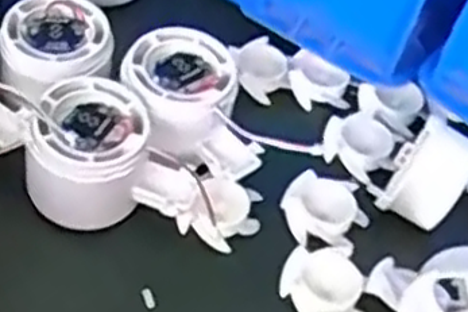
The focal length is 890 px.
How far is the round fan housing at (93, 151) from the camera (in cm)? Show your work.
Opposite edges: (87, 76), (87, 231)
Actual span ≈ 7.5 cm
Apparent span = 231 - 76 = 155 px
Depth = focal length · actual span / apparent span = 890 · 7.5 / 155 = 43.1 cm
